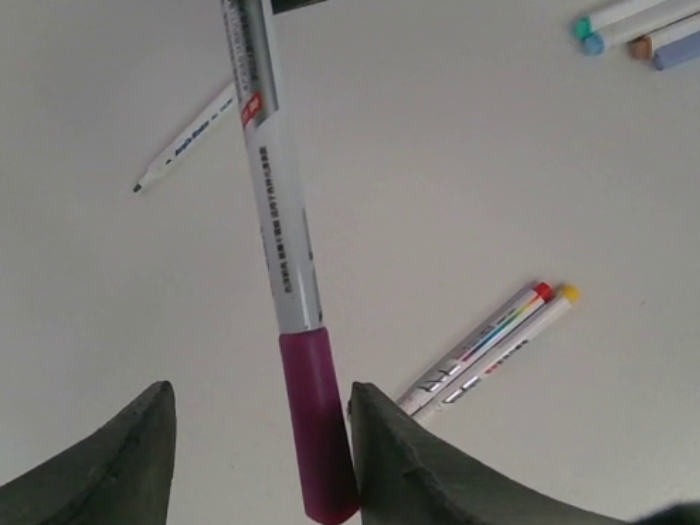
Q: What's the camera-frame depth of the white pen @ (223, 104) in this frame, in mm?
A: 421 millimetres.
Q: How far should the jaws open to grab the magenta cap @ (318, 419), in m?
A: 0.011 metres.
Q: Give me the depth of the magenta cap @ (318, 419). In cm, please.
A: 13.0 centimetres.
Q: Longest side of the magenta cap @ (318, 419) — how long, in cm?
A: 4.3 centimetres.
